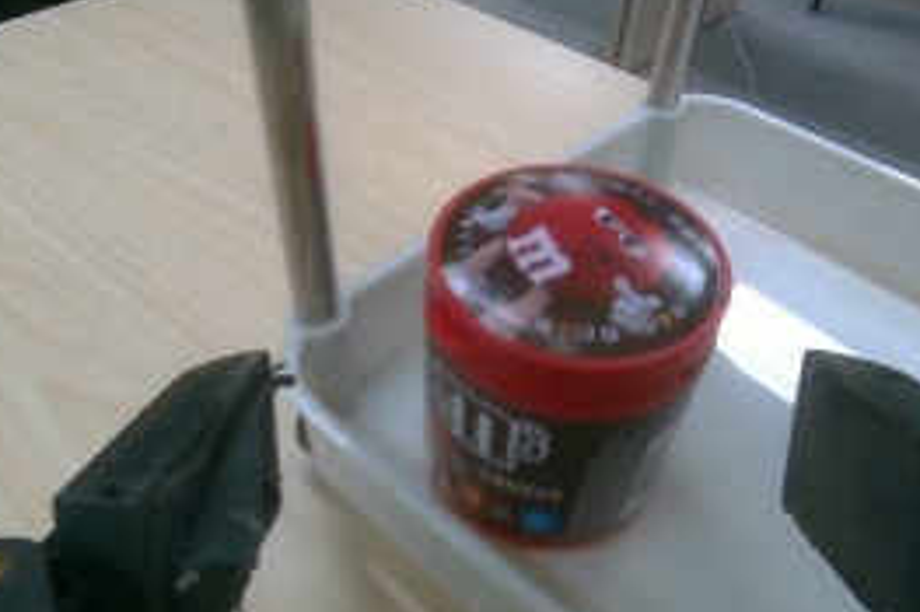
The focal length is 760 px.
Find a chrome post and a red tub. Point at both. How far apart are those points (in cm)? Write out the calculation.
Chrome post: at (285, 120), depth ≈ 15.3 cm
Red tub: at (575, 351), depth ≈ 14.4 cm
Gap in the image plane ≈ 7.3 cm
Depth gap = 15.3 - 14.4 = 0.9 cm
Straight-line distance = √(gap in the image plane² + depth gap²) = √(7.3² + 0.9²) = 7.4 cm
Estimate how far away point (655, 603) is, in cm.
20.2
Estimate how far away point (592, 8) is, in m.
1.923
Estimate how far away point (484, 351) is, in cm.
14.9
